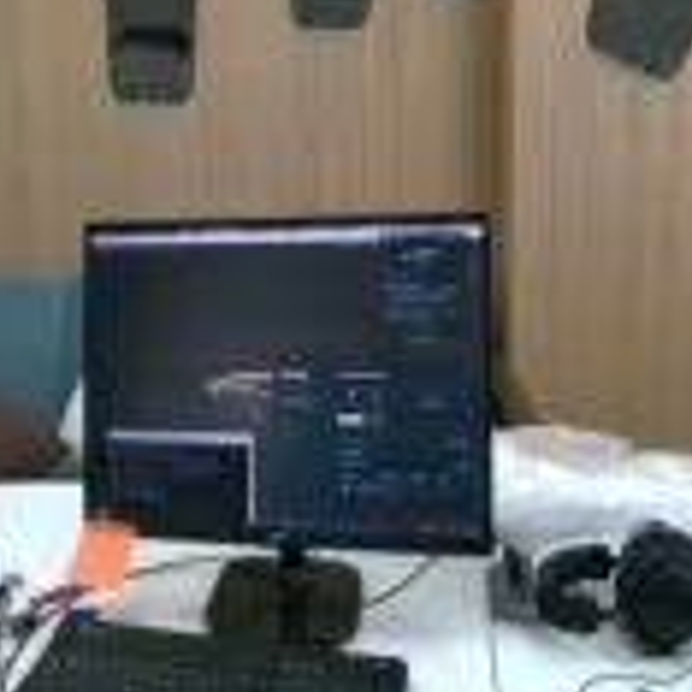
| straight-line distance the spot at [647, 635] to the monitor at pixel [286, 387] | 496 mm |
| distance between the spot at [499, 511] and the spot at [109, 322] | 568 mm |
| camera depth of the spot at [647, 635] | 1045 mm |
